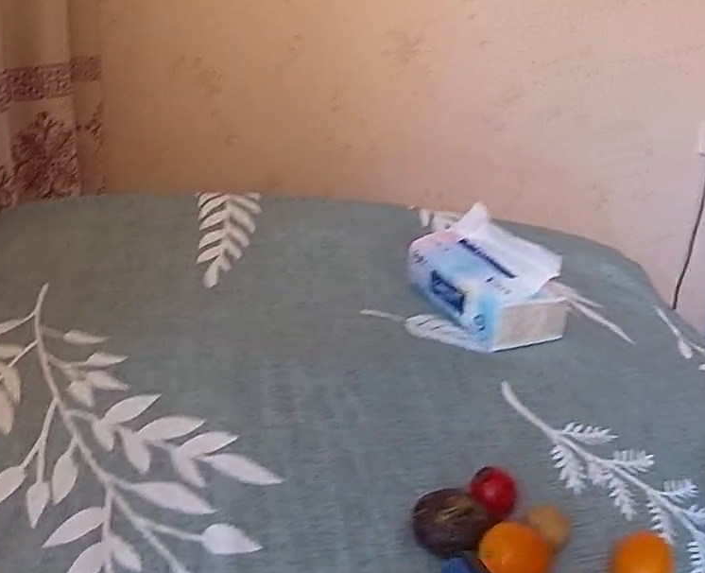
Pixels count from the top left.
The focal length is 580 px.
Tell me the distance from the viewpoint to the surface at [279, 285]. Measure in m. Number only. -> 0.503
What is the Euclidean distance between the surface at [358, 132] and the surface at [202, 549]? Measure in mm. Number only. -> 1072
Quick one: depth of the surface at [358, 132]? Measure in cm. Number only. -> 121.8
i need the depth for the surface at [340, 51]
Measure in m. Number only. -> 1.146
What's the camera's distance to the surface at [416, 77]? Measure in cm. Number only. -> 119.1
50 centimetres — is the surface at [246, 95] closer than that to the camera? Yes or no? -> no
